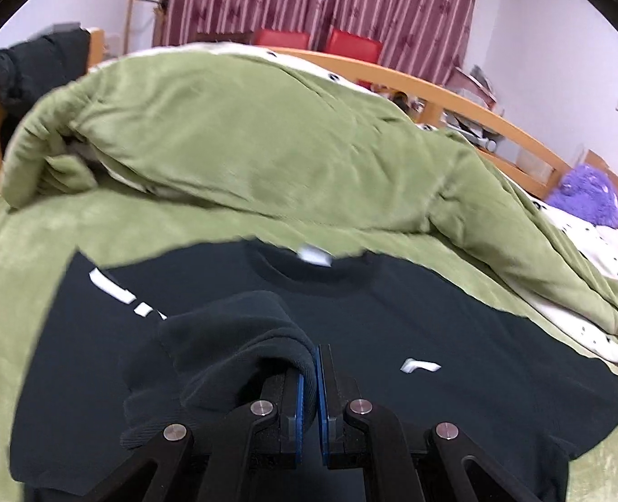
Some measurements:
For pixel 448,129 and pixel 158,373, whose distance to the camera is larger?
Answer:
pixel 448,129
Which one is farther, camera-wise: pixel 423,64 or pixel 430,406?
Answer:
pixel 423,64
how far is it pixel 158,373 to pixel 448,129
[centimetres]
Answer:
~70.0 cm
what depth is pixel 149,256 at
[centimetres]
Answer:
~31.7 cm
